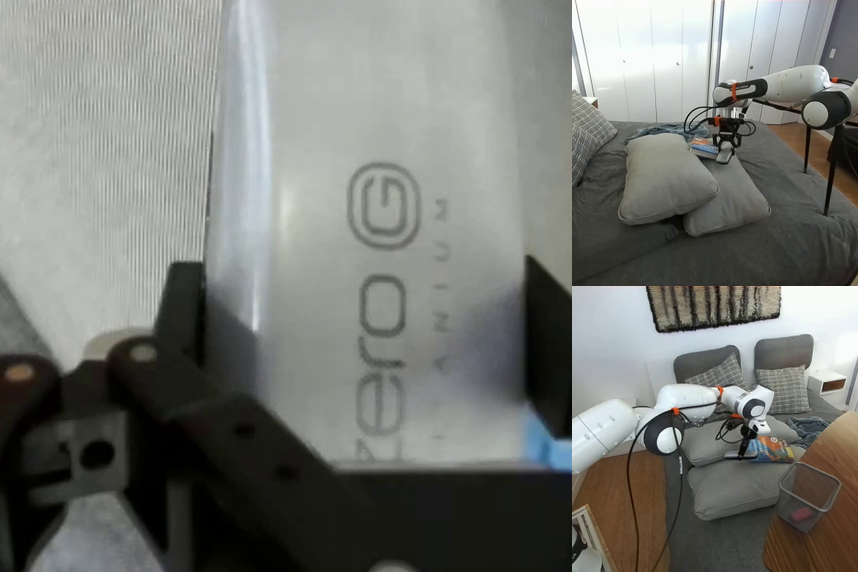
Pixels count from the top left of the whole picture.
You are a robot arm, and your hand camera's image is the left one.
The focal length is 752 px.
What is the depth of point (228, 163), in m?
0.153
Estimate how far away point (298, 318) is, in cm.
14.2
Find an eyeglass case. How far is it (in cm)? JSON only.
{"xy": [360, 102], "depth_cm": 15.0}
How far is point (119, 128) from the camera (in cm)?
25.9
